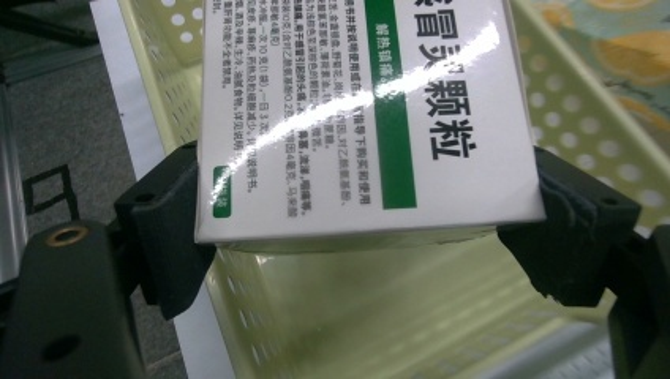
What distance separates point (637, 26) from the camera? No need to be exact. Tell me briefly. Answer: Somewhere near 21cm.
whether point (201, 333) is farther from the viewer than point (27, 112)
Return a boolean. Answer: false
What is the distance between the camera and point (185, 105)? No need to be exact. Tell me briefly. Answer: About 22cm.
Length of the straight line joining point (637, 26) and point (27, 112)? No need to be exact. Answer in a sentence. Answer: I'd say 140cm.
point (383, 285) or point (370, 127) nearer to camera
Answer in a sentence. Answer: It's point (370, 127).
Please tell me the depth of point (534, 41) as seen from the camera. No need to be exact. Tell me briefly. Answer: Approximately 20cm.
